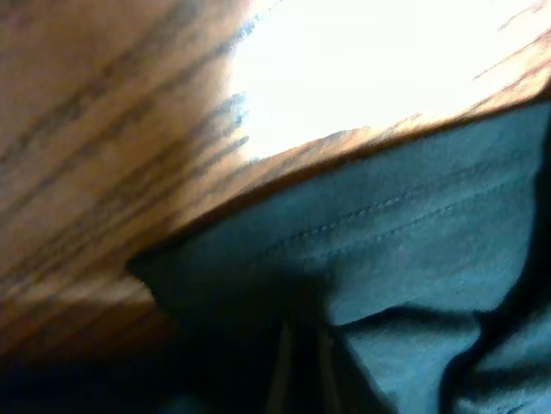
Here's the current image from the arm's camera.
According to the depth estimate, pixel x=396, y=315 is 0.11 m from the camera.
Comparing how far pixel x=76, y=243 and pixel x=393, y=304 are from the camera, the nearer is pixel x=76, y=243.
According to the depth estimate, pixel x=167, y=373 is 0.11 m from the camera.
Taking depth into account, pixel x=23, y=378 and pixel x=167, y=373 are 0.04 m apart.
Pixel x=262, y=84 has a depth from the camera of 0.07 m.
